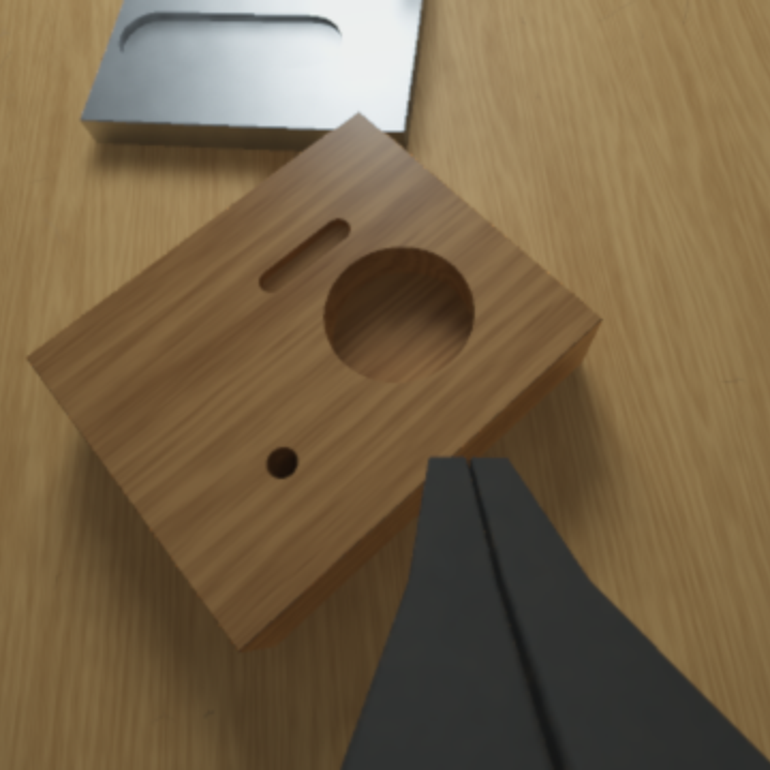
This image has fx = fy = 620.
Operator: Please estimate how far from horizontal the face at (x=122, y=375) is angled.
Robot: 0 degrees
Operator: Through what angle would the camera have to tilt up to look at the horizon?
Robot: 69 degrees
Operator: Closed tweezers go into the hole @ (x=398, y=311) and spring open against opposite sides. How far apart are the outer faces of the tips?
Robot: 2 inches
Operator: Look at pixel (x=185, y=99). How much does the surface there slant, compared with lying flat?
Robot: 0 degrees
